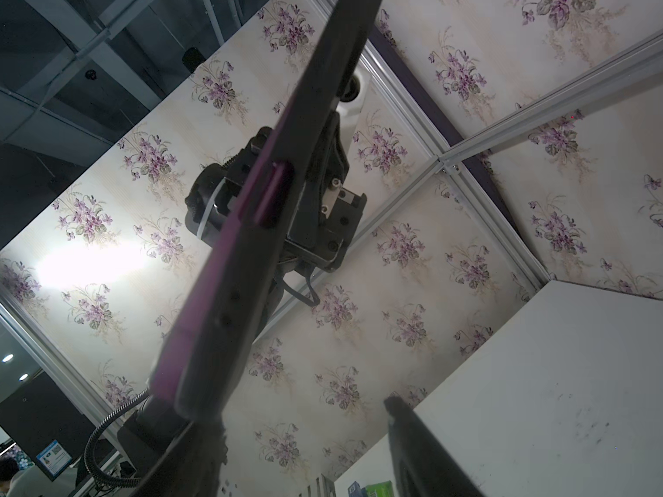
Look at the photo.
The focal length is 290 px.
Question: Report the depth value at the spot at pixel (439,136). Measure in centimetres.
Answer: About 74.1 cm.

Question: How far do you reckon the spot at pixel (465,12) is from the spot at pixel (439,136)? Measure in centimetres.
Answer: About 23.4 cm.

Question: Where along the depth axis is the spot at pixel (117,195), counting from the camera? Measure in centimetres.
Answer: About 65.8 cm.

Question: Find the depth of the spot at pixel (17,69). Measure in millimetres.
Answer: About 1750 mm.

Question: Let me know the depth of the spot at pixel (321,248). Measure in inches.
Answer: About 8.7 in.

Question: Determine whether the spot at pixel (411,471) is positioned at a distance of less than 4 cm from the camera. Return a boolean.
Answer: False

